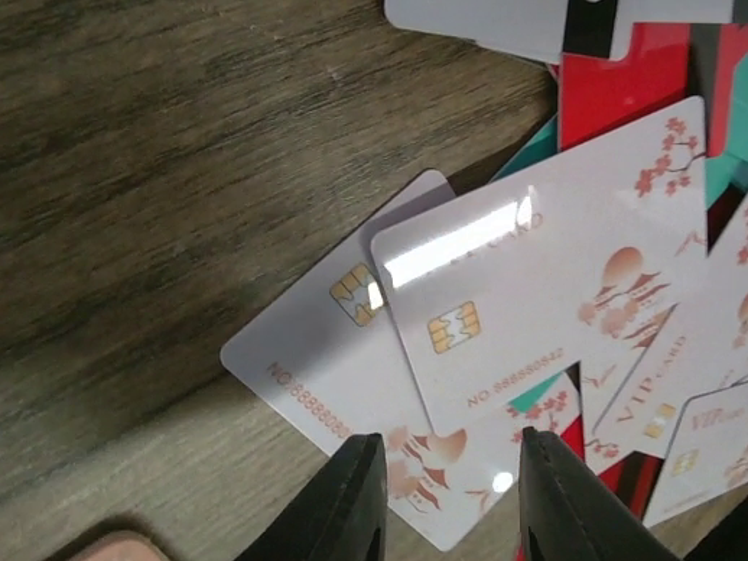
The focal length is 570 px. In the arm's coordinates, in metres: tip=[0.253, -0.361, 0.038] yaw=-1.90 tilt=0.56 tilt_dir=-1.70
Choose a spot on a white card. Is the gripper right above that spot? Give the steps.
White card: at (715, 337)
Where the gripper would land: (380, 386)
Offset right in the image ≈ 0.109 m
Offset up in the image ≈ -0.017 m (measured in the arm's xy plane; from this camera angle, the point appears above the landing spot)
Image right, in the arm's axes = (cos(yaw), sin(yaw)) = (cos(-1.90), sin(-1.90)) = (-0.323, -0.946)
Image up, in the arm's axes = (-sin(yaw), cos(yaw)) = (0.946, -0.323)
Move = offset right × image right + offset up × image up = 0.109 × (-0.323, -0.946) + (-0.017) × (0.946, -0.323) = (-0.051, -0.098) m
New position = tip + move = (0.253, -0.361) + (-0.051, -0.098) = (0.202, -0.459) m
Distance to move = √((-0.051)² + (-0.098)²) = 0.110 m
Lined up (within 0.02 m)? 0.110 ≥ 0.02, so no
